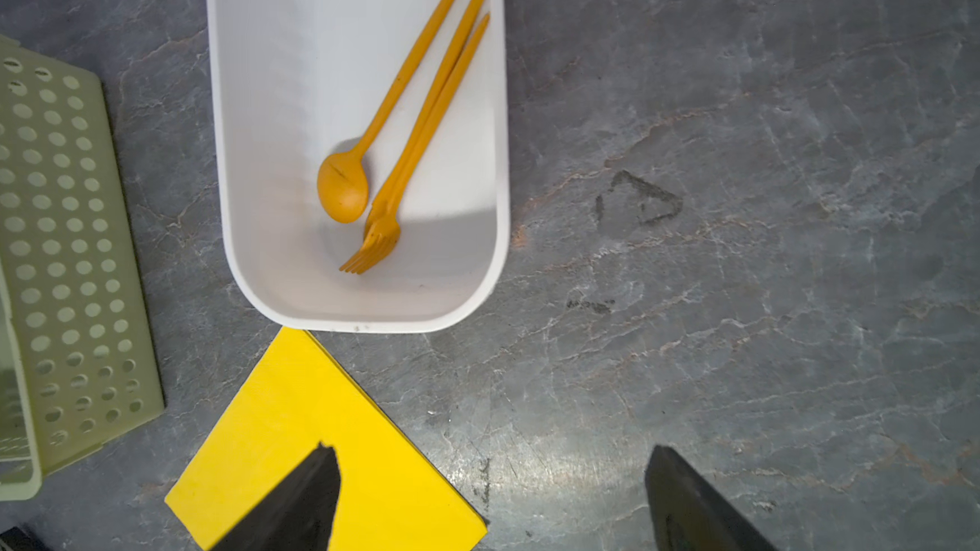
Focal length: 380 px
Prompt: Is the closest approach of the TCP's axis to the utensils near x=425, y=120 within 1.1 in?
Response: no

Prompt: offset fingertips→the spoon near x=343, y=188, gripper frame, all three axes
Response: 3.7 in left, 0.4 in up and 7.1 in forward

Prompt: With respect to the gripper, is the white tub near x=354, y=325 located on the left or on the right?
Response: left

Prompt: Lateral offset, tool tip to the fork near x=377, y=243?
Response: 2.8 in left

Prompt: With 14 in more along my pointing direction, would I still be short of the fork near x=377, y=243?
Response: no

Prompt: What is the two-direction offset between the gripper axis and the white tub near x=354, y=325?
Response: 2.7 in left and 1.3 in down

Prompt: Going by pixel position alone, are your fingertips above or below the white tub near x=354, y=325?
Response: below

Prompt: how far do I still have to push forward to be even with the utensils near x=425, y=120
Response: about 7.6 in

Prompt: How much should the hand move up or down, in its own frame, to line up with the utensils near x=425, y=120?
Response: 1.9 in up

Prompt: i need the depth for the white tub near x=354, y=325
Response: about 7.8 in

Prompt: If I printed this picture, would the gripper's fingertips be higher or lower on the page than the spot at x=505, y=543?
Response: higher

